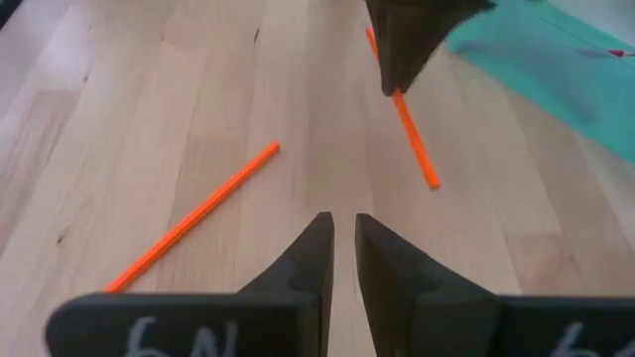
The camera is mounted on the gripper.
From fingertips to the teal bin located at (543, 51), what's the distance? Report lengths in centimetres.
29.2 cm.
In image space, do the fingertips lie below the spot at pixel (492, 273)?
No.
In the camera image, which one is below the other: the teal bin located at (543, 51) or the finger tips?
The finger tips.
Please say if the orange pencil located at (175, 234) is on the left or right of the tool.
Left.
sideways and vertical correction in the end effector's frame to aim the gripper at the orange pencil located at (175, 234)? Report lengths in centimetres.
Left by 10.3 cm and down by 5.2 cm.
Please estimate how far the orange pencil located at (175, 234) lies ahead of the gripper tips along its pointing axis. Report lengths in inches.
3.4 in.
